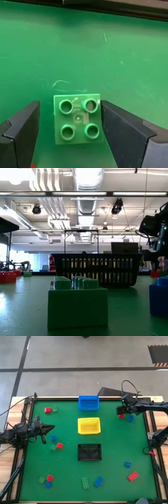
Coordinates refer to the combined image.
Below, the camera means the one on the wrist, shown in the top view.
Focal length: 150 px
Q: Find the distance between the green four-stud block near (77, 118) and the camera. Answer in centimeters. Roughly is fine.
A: approx. 11 cm
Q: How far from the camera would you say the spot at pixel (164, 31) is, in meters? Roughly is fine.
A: approx. 0.15 m
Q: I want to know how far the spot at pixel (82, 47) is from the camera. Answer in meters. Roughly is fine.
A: approx. 0.14 m
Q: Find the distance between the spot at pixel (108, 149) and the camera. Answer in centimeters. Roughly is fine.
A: approx. 13 cm
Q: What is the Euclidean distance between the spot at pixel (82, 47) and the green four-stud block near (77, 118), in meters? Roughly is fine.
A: approx. 0.06 m
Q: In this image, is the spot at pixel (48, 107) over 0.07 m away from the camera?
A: yes
